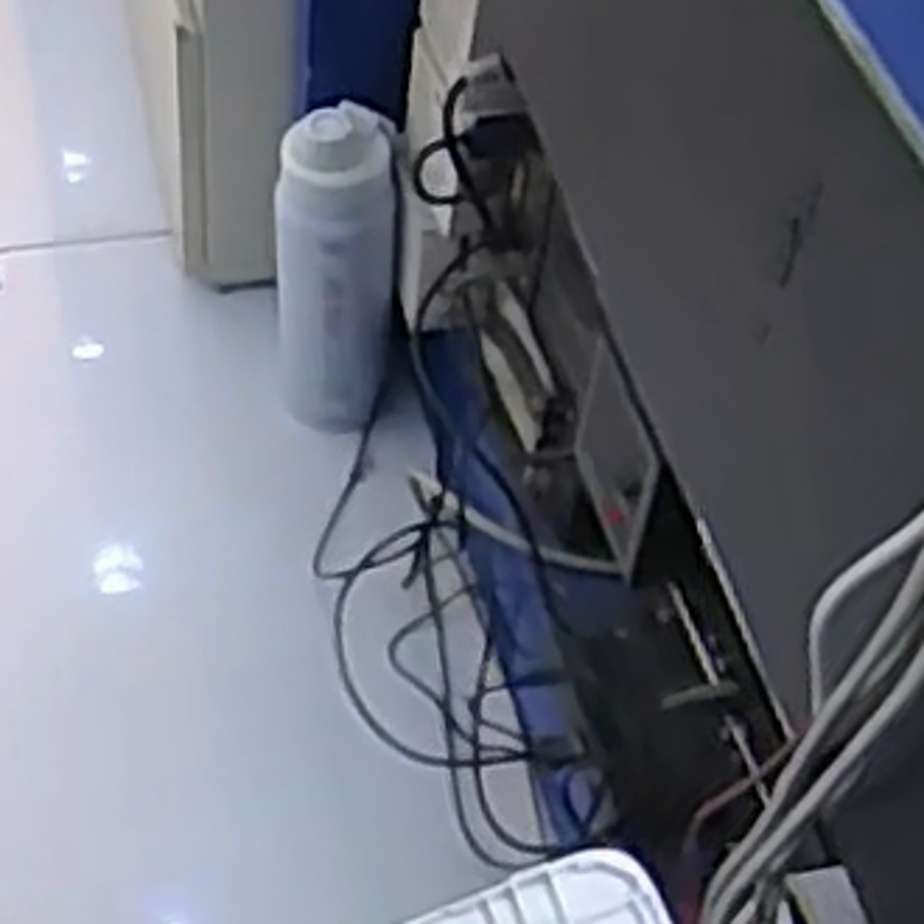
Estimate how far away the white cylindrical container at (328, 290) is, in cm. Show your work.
Endpoints: (335, 106), (335, 435)
Actual span ≈ 22.6 cm
Span in pixels = 435 - 106 = 329 px
Focal length ≈ 1710 px
Depth = focal length · actual span / span in pixels = 1710 · 22.6 / 329 = 117.5 cm
